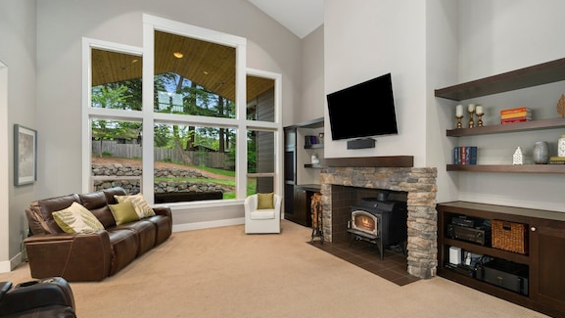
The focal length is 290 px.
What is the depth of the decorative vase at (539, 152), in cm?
297.5
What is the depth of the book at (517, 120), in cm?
315.0
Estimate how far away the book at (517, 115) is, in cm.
314.9
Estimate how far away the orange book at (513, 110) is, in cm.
317.2
